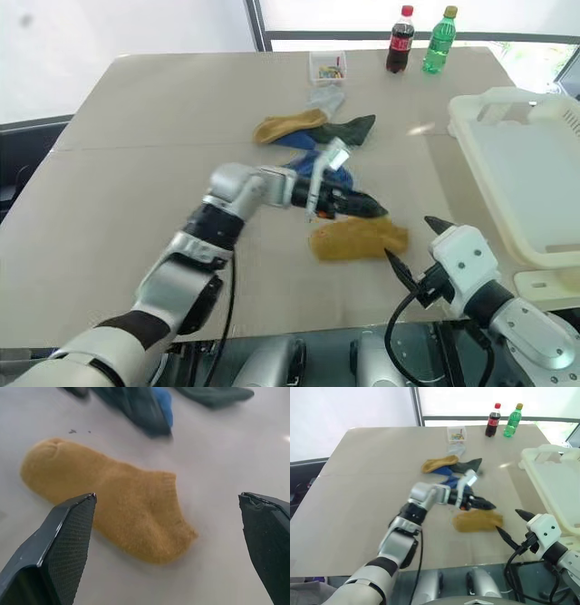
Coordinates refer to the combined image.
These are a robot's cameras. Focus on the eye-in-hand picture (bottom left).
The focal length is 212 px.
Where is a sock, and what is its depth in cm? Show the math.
Location: (119, 504)
Edge pixels: (41, 441), (193, 541)
Span in pixels = √((193 - 41)² + (541 - 441)²) = 182 px
True span ≈ 17.3 cm
Depth = focal length · true span / span in pixels = 212 · 17.3 / 182 = 20.2 cm
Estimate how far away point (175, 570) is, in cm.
16.9
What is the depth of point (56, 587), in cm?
6.1
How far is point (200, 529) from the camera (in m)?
0.197
